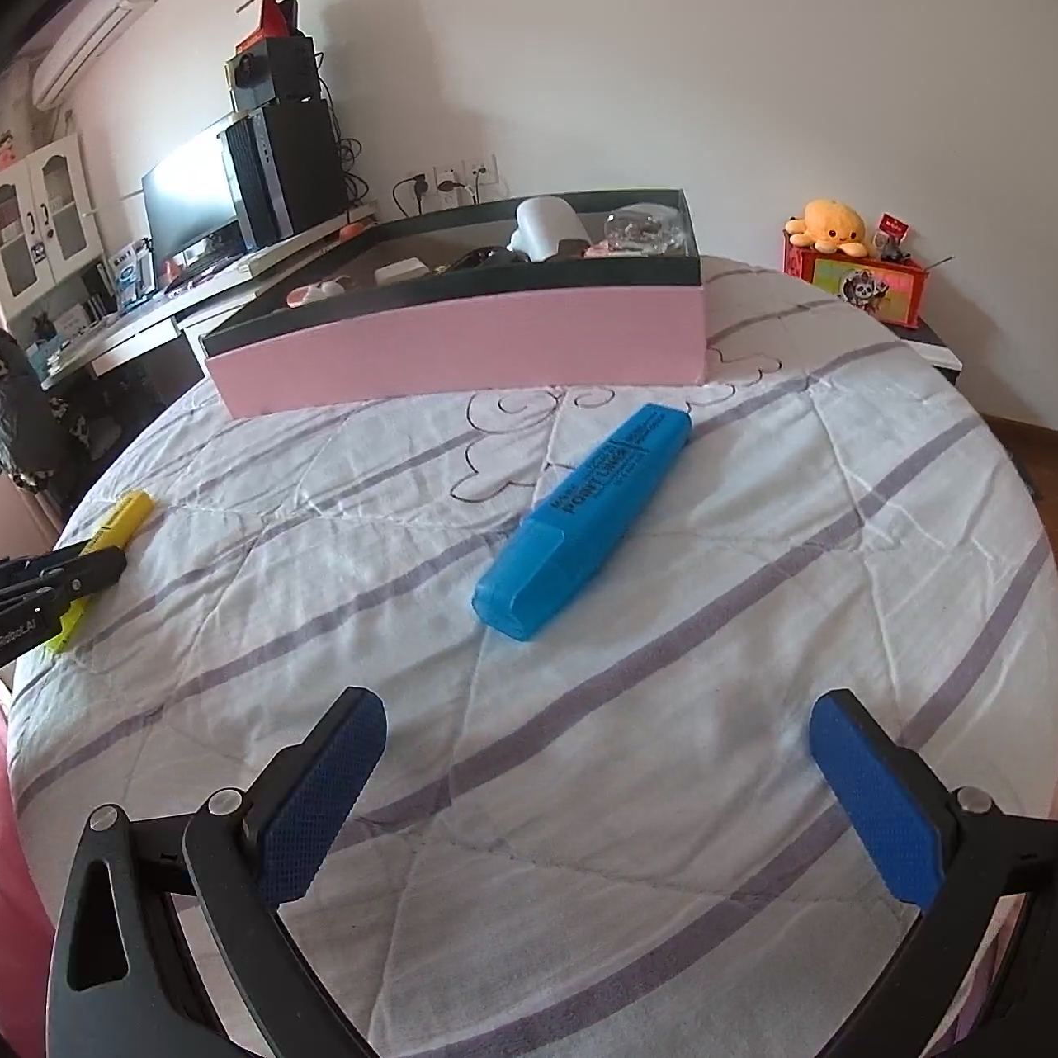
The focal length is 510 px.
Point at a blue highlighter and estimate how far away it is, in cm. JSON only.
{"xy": [569, 534], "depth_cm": 13.7}
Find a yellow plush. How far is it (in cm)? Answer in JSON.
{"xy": [831, 225], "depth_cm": 85.4}
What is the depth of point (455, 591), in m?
0.145
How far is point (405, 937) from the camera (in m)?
0.078
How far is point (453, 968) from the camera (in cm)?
7.3
